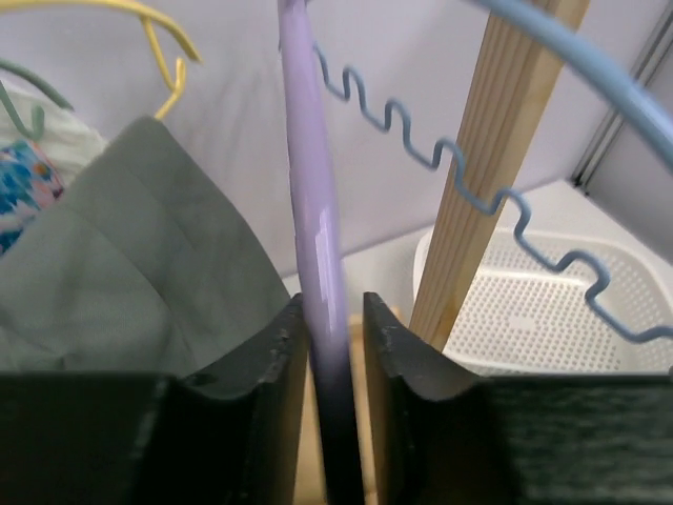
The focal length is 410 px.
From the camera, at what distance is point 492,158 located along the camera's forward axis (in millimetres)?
229

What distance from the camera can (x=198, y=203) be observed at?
30.9cm

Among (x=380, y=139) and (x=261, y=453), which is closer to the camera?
(x=261, y=453)

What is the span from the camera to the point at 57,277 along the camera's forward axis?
0.214m

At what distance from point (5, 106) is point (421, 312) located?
38.2cm

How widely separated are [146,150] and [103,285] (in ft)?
0.342

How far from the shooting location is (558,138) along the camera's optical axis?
784 millimetres

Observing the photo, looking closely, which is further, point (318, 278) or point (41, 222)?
point (41, 222)

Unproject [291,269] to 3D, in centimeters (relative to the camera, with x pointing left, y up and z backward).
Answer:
(8.2, -2.7, -70.8)

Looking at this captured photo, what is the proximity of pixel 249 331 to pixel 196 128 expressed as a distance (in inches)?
9.66

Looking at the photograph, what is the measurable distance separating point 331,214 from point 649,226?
3.045 ft

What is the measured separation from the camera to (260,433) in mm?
64

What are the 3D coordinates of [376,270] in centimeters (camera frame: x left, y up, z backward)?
(-6.5, -3.0, -71.6)

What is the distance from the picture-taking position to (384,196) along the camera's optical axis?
2.218ft

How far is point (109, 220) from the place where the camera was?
24.8 cm

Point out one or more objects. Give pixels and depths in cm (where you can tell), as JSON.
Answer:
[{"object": "grey garment", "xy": [127, 254], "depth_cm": 25.0}, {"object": "light blue wavy hanger", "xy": [589, 63]}]

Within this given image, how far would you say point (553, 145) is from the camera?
0.794m

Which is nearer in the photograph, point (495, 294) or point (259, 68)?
point (259, 68)
